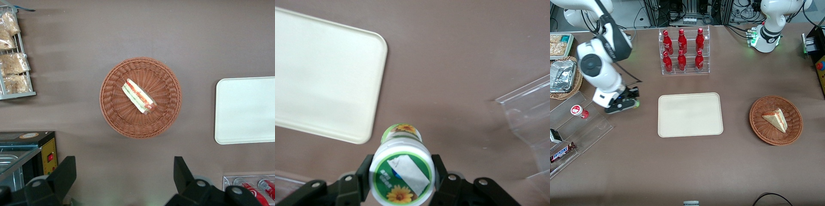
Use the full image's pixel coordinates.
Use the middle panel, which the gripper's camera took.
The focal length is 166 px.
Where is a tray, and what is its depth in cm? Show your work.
Position in the image: (322, 73)
Edge pixels: (309, 133), (333, 22)
Apparent size = √((333 − 309)² + (133 − 22)²) = 114 px
Actual size ≈ 27.5 cm
Depth = focal length × actual size ÷ apparent size = 166 × 27.5 ÷ 114 = 40.0 cm
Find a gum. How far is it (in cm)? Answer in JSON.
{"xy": [401, 173], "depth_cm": 13.1}
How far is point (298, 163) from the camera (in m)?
0.439
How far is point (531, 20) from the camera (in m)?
0.356
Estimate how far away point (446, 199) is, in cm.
7.8
